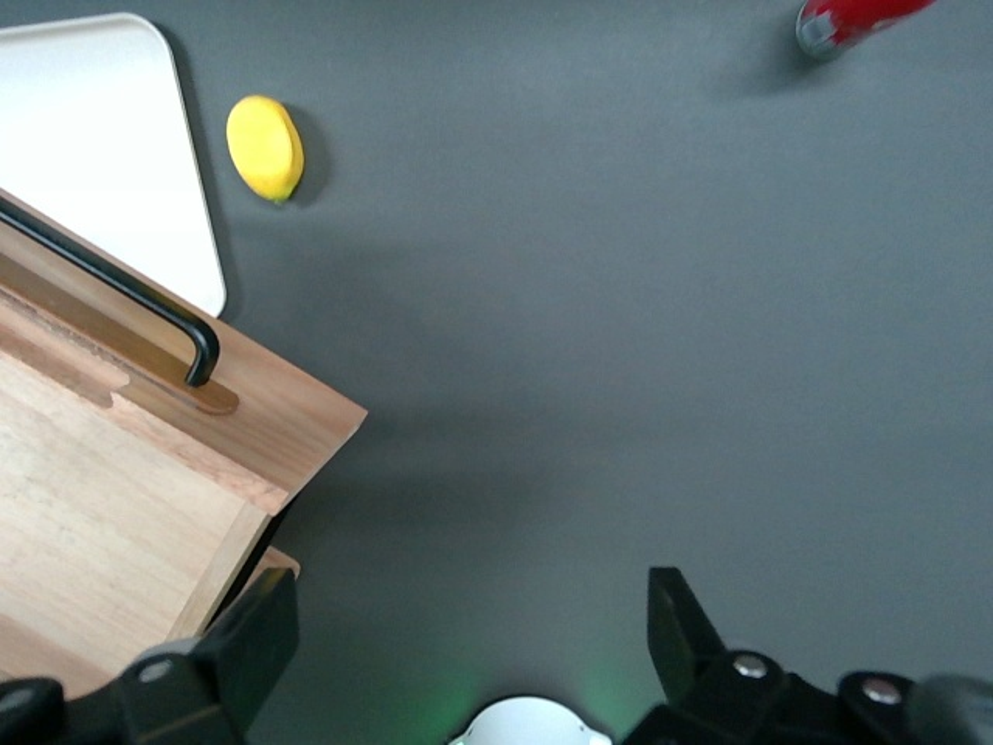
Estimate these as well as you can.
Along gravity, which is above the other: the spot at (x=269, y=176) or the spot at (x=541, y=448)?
the spot at (x=269, y=176)

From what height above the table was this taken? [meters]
0.559 m

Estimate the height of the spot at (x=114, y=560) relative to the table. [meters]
0.335 m

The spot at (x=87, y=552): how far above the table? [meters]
0.333 m

